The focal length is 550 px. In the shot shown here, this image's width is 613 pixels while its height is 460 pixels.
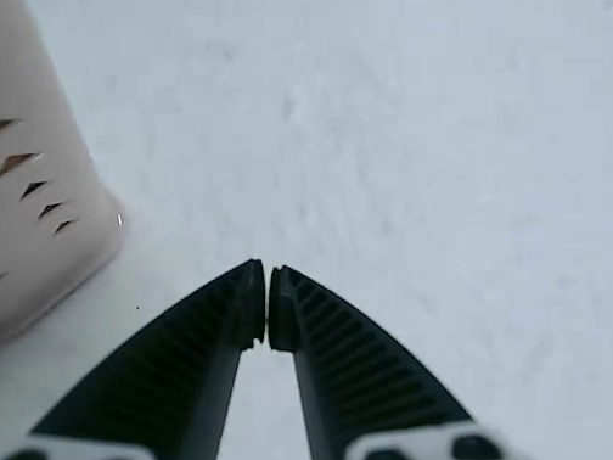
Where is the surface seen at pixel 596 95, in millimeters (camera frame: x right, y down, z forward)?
(138, -64, 261)

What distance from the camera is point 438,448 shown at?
0.263 ft

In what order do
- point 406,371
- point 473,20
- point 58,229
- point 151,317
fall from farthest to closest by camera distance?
point 473,20 > point 151,317 > point 58,229 > point 406,371

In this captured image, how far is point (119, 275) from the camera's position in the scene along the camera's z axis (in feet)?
0.712

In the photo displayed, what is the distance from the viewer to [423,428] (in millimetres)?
84

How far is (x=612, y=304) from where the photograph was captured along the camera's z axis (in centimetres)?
23.3

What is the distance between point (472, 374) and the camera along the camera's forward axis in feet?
0.722

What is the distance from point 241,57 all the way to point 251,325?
158 mm

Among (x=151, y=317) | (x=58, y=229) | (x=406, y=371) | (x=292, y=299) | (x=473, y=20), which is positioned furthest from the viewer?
(x=473, y=20)

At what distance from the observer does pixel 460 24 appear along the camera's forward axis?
0.265 metres

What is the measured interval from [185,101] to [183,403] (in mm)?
175

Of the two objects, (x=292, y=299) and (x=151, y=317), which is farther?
(x=151, y=317)

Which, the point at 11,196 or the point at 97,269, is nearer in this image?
the point at 11,196

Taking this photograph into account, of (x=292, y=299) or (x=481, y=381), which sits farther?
(x=481, y=381)

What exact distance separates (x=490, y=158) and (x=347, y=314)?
0.514 ft

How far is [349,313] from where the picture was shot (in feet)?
0.389

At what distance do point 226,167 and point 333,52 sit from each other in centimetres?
7.6

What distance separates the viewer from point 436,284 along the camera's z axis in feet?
0.749

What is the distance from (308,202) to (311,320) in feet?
0.392

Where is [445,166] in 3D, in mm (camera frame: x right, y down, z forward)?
(62, -28, 243)

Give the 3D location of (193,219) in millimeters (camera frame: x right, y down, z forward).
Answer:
(-46, -4, 226)

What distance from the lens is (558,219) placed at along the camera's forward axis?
242mm

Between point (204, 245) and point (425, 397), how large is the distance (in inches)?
5.73
